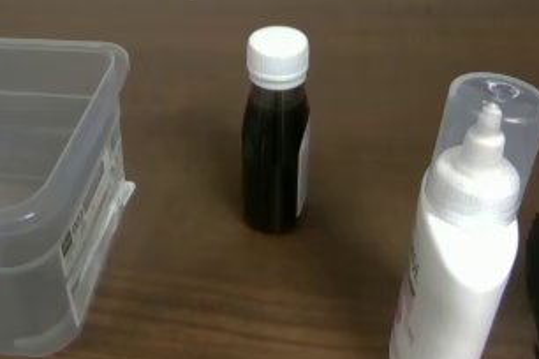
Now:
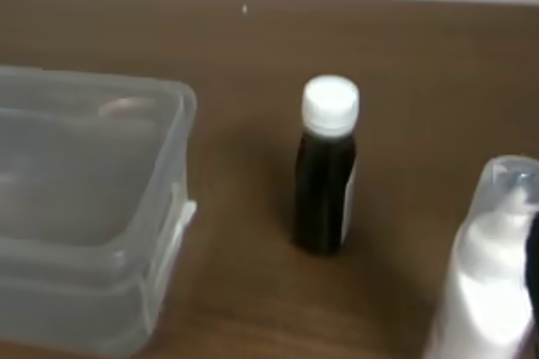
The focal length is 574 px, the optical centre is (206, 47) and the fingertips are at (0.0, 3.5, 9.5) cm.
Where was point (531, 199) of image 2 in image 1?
[506, 114]
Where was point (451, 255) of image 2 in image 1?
[419, 199]
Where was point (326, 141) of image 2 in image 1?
[275, 96]
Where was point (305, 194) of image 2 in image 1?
[254, 165]
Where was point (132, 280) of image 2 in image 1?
[50, 255]
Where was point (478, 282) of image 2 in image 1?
[450, 223]
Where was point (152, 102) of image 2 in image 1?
[78, 64]
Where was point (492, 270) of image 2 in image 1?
[466, 207]
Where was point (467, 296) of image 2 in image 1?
[438, 239]
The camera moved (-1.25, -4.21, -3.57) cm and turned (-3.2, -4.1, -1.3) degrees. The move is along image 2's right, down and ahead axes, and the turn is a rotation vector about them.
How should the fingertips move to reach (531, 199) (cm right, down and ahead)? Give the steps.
Match in image 1: (506, 114)
Lens distortion: small
Without the rotation = (506, 114) rotated by (3.2, 4.1, 1.3) degrees = (557, 91)
Disparity in y = 91 − 199 = -108 px
Pixels from centre = 91 − 47 = 44 px
Depth = (focal length × move down − pixels from centre × move ahead) / disparity = (574 × (-4.21) − 44 × (-3.57)) / (-108) = (-2416.54 − (-157.08)) / (-108) = -2259.46 / (-108) = 20.9 cm
Right of the camera ≈ 12.0 cm
Down from the camera ≈ 5.6 cm
Offset = (right, down, depth) − fingertips = (12.0, 5.6, 20.9) − (0.0, 3.5, 9.5) = (12.0, 2.1, 11.4) cm
Would closing now pinch that exact spot? no
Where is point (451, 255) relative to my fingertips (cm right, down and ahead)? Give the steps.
Match in image 1: (419, 199)
Lens distortion: small
Without the rotation = (419, 199) rotated by (3.2, 4.1, 1.3) degrees = (461, 174)
Disparity in y = 174 − 255 = -81 px
Pixels from centre = 174 − 47 = 127 px
Depth = (focal length × move down − pixels from centre × move ahead) / disparity = (574 × (-4.21) − 127 × (-3.57)) / (-81) = (-2416.54 − (-453.39)) / (-81) = -1963.15 / (-81) = 24.2 cm
Right of the camera ≈ 10.5 cm
Down from the camera ≈ 8.9 cm
Offset = (right, down, depth) − fingertips = (10.5, 8.9, 24.2) − (0.0, 3.5, 9.5) = (10.5, 5.4, 14.7) cm
Would closing now pinch that exact spot? no
